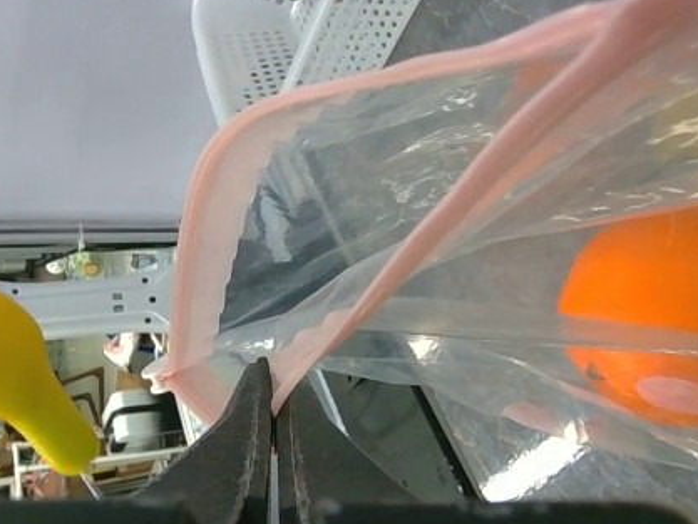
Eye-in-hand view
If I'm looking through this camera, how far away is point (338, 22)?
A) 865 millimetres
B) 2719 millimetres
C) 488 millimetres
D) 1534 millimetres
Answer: C
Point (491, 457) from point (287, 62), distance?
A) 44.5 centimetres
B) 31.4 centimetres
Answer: A
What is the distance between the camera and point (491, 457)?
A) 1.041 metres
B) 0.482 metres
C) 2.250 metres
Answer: B
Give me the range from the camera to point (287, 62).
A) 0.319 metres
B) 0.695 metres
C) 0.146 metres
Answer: B
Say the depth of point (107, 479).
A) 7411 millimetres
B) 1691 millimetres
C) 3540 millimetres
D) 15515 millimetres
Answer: C
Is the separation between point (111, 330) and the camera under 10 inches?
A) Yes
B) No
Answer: B
